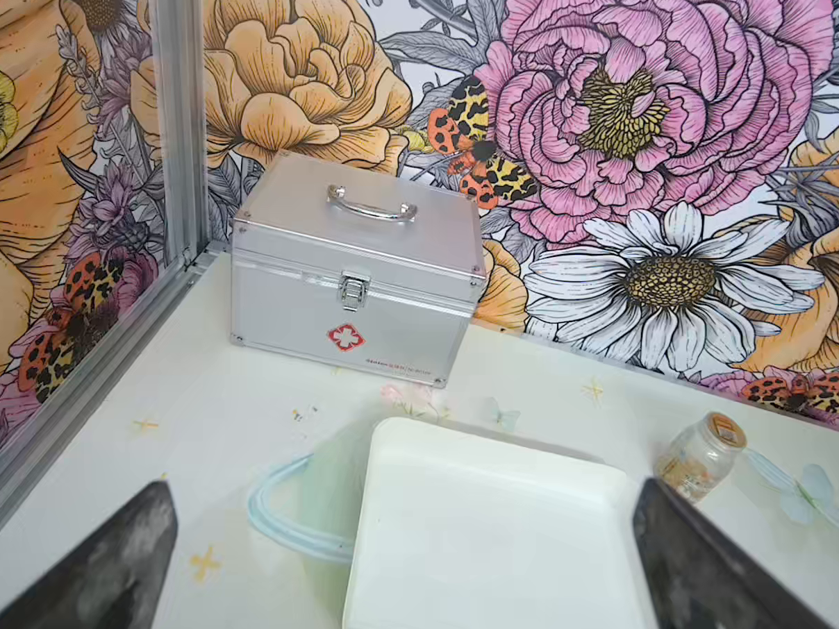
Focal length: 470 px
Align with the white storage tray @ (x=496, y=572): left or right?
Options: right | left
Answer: right
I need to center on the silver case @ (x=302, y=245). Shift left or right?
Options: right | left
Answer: left
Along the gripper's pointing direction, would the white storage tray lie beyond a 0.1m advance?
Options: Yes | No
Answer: Yes
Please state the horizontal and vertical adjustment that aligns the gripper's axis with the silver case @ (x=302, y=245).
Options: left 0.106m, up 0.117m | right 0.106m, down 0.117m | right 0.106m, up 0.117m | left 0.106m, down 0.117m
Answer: left 0.106m, down 0.117m
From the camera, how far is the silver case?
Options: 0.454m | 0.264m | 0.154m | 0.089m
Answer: 0.454m
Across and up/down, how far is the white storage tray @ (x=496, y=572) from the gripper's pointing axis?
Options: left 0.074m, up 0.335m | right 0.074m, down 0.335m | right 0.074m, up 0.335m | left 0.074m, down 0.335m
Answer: right 0.074m, down 0.335m
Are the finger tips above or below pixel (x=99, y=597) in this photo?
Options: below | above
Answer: above
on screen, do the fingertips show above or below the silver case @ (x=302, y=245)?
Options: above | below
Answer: below
